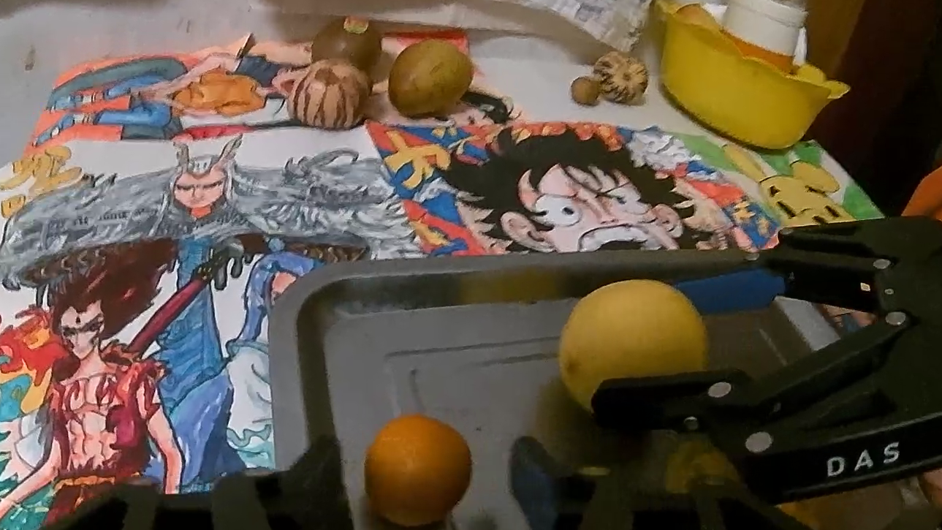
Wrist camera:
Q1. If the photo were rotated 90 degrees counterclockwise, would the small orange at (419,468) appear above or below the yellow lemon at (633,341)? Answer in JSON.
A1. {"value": "below"}

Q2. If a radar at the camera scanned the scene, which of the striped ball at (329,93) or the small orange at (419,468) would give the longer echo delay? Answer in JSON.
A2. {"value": "the striped ball"}

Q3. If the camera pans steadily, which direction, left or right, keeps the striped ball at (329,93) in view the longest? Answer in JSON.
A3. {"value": "left"}

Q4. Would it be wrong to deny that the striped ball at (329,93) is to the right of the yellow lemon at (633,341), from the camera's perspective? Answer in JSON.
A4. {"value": "no"}

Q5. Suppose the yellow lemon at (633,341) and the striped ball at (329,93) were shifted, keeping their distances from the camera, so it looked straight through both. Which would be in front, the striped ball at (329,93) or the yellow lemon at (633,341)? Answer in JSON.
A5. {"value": "the yellow lemon"}

